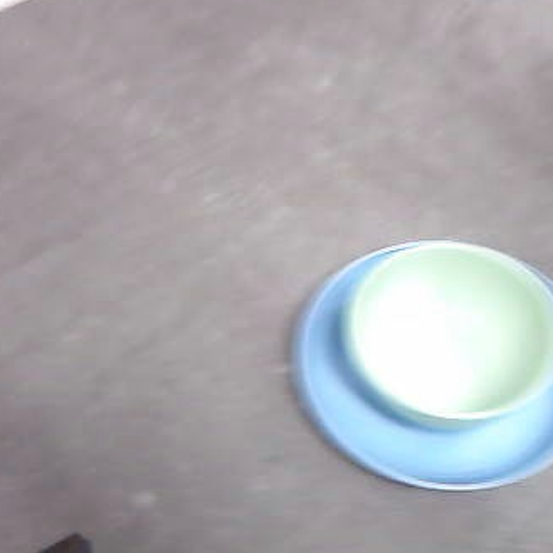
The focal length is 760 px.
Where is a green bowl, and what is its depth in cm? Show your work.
Position in the image: (456, 330)
Edges: (384, 262), (524, 402)
Size in pixels = sqrt((524 - 384)**2 + (402 - 262)**2) = 198 px
Physical size ~ 13.1 cm
Depth = focal length * physical size / size in pixels = 760 * 13.1 / 198 = 50.3 cm
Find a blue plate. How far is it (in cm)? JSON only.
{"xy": [505, 451], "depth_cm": 49.2}
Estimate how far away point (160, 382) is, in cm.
51.6
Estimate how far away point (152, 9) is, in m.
0.743
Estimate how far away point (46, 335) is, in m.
0.533
